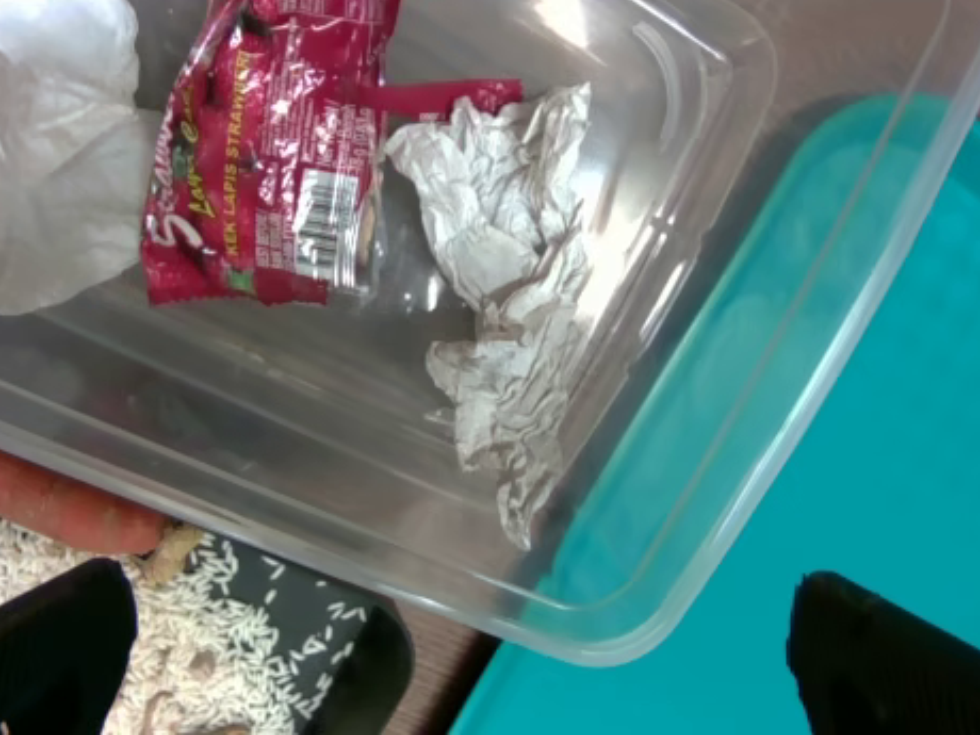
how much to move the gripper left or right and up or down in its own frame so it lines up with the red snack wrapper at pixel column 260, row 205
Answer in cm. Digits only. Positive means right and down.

[-5.9, -2.2]

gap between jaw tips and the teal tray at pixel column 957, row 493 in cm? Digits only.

28.1

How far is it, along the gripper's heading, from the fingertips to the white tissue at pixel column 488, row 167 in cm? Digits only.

14.2

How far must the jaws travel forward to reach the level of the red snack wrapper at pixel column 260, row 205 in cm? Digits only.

12.9

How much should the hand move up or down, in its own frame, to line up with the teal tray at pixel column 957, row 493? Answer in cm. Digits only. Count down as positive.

10.5

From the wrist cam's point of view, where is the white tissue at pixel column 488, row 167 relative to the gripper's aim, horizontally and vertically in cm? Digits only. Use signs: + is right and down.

[0.8, -3.1]

